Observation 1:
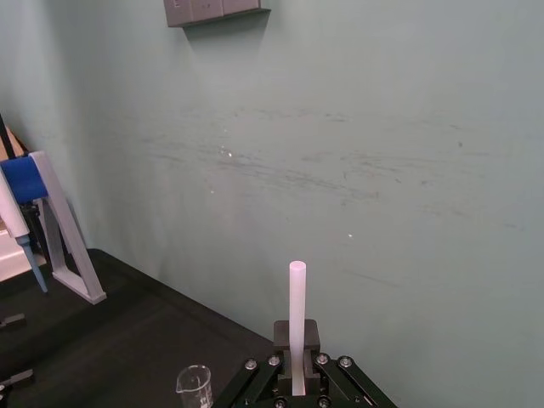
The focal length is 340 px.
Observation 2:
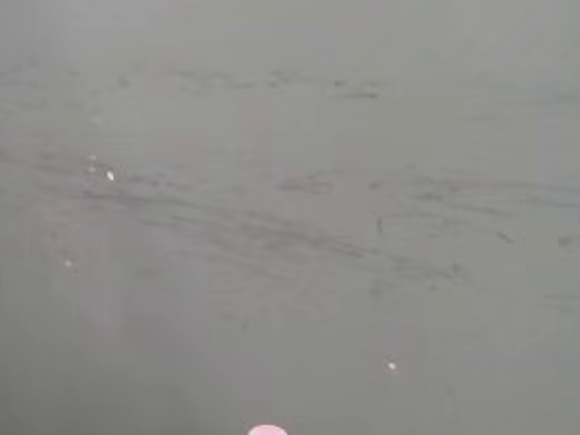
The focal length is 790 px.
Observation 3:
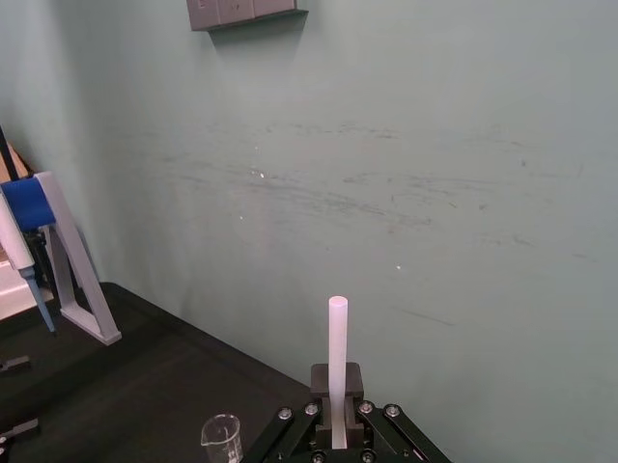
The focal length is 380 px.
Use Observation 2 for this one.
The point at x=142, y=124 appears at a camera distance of 769 mm.
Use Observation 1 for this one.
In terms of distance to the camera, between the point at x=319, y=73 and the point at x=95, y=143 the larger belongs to the point at x=95, y=143.
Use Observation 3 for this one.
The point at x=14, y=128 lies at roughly 1605 mm from the camera.
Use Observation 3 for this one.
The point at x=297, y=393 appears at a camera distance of 505 mm.
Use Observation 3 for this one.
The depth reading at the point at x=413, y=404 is 777 mm.
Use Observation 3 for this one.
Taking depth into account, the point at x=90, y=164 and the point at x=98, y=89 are 301 mm apart.
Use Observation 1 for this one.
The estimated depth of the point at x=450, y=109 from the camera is 503 mm.
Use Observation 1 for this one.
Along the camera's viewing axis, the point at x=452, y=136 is 513 mm out.
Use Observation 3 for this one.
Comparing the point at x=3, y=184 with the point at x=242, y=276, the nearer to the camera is the point at x=3, y=184.
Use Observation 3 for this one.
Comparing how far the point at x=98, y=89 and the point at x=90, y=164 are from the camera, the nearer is the point at x=98, y=89.
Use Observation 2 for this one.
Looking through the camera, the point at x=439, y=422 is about 677 mm away.
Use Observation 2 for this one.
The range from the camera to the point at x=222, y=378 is 799 mm.
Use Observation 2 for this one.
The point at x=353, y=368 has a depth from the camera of 710 mm.
